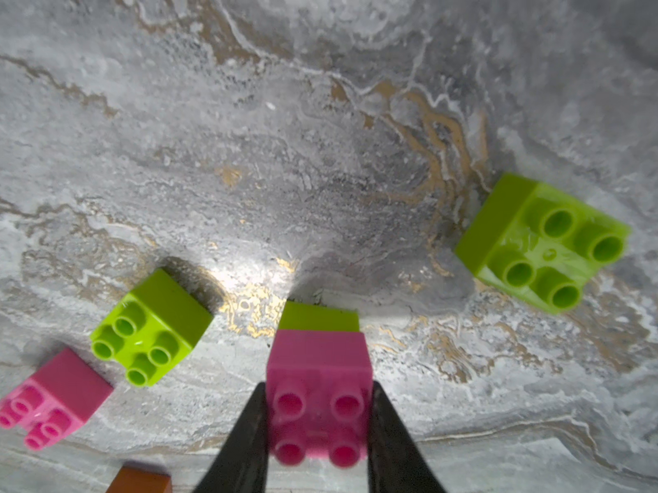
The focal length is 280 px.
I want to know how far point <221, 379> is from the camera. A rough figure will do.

5 inches

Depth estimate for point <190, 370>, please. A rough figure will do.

5 inches

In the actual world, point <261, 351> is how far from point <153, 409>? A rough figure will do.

3 inches

